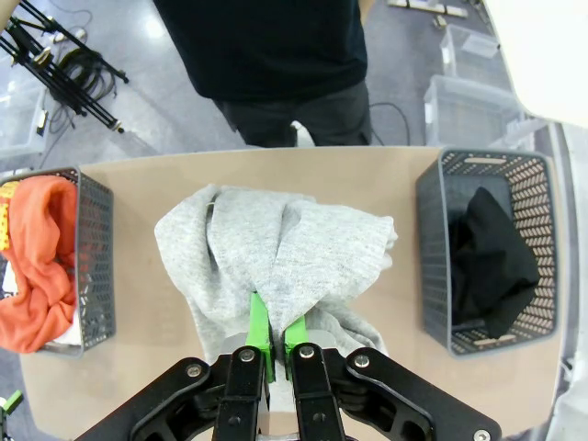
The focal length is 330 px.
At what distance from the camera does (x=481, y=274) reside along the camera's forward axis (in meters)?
0.399

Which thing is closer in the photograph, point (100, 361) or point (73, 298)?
point (73, 298)

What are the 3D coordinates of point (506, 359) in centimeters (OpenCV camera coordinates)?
(41.5, 25.3, 52.5)

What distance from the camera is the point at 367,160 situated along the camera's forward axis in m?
0.563

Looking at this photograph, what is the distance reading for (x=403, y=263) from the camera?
0.545m

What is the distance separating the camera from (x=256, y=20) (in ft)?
1.323

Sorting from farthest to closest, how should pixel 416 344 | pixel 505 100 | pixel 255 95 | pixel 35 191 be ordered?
pixel 505 100, pixel 255 95, pixel 416 344, pixel 35 191

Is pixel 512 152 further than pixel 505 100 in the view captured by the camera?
No

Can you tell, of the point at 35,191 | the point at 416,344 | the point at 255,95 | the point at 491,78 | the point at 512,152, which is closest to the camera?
the point at 35,191

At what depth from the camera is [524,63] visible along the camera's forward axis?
0.587 metres

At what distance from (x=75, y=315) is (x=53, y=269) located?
0.278ft

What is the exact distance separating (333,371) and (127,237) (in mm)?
553

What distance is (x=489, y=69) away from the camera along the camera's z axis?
1.494m

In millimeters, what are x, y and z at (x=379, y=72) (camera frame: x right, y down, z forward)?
(432, -789, 1517)

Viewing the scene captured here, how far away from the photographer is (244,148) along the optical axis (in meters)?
1.455

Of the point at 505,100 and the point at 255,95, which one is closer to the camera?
the point at 255,95

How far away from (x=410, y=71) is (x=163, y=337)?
5.336 feet

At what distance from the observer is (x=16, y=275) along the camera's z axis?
39.4cm

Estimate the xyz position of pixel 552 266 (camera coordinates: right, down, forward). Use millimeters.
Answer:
(424, 61, 429)

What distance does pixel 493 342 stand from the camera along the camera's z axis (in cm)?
43.7

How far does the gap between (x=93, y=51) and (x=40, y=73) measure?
0.874ft

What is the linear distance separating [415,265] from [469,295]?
0.450 ft

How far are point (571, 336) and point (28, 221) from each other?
2.203 metres
